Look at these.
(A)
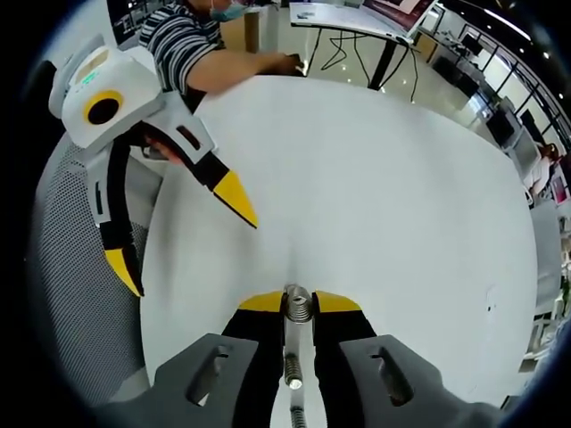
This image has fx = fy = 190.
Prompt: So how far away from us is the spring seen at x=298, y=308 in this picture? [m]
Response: Approximately 0.104 meters.

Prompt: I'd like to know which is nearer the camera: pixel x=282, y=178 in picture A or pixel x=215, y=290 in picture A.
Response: The nearer one is pixel x=215, y=290 in picture A.

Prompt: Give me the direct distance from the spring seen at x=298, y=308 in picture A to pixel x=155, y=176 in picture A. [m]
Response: I get 0.264 meters.

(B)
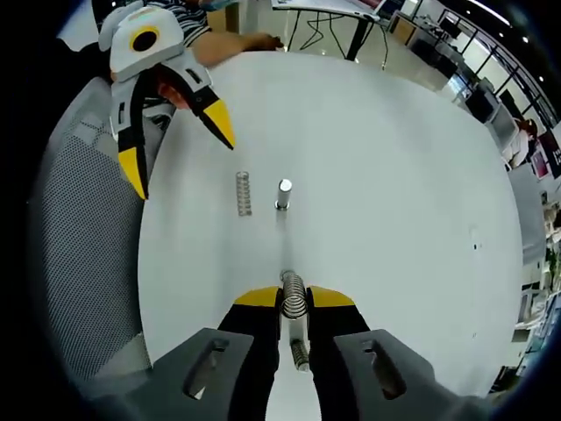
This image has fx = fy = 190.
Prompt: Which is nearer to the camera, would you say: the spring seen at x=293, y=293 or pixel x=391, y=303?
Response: the spring seen at x=293, y=293

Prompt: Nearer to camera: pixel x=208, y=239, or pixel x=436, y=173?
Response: Pixel x=208, y=239 is in front.

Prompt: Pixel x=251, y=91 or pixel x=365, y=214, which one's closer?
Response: Pixel x=365, y=214 is nearer.

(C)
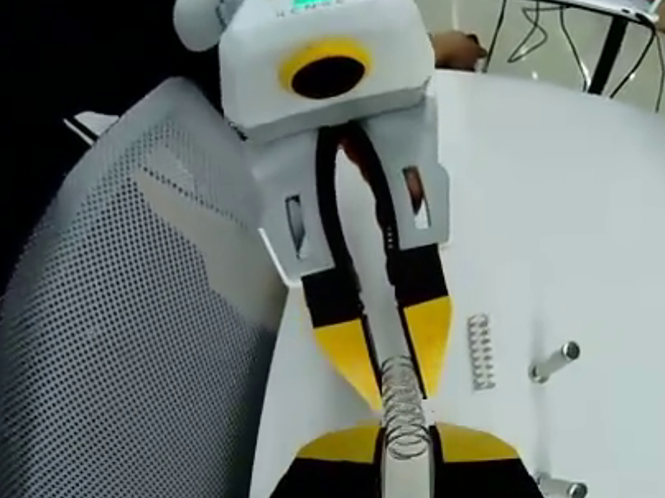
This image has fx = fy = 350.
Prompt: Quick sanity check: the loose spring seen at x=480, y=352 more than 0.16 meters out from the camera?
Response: Yes.

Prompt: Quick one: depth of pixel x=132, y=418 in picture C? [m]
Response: Pixel x=132, y=418 in picture C sits about 0.177 meters away.

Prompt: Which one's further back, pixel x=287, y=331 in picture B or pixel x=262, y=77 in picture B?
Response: Probably pixel x=262, y=77 in picture B.

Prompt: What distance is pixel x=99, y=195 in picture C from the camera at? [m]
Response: The camera is 0.179 meters from pixel x=99, y=195 in picture C.

